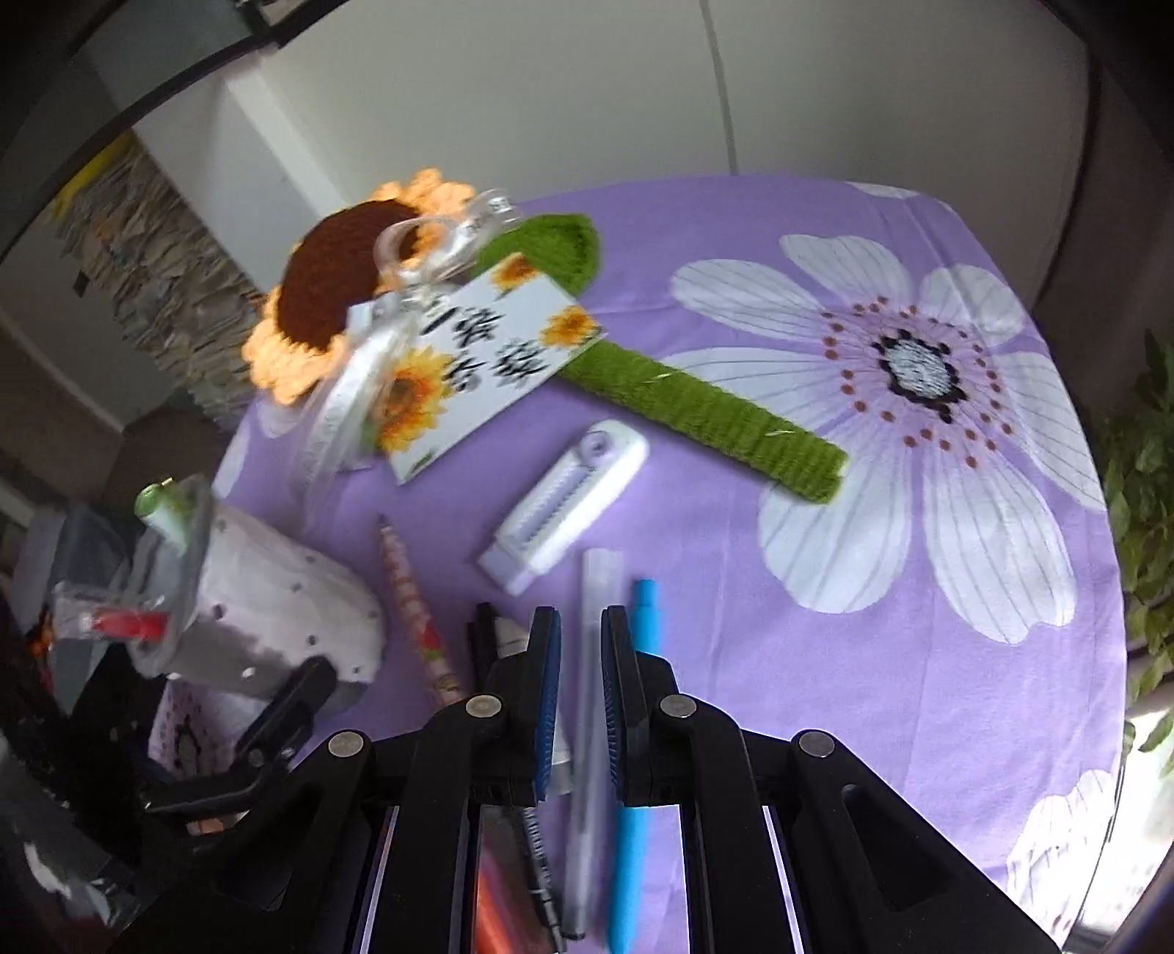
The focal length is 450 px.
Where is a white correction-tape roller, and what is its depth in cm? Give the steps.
Location: (564, 505)
Opposite edges: (494, 581), (632, 429)
Apparent span = √((632 − 494)² + (581 − 429)²) = 205 px
Physical span ≈ 7.8 cm
Depth = focal length × physical span ÷ apparent span = 450 × 7.8 ÷ 205 = 17.1 cm
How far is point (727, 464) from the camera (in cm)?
17.2
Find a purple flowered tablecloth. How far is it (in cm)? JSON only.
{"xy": [844, 661], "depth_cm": 12.8}
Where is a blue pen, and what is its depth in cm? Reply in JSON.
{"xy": [630, 856], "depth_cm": 11.1}
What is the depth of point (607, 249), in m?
0.256
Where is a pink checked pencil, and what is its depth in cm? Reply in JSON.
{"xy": [415, 609], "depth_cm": 17.2}
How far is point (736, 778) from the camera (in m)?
0.054
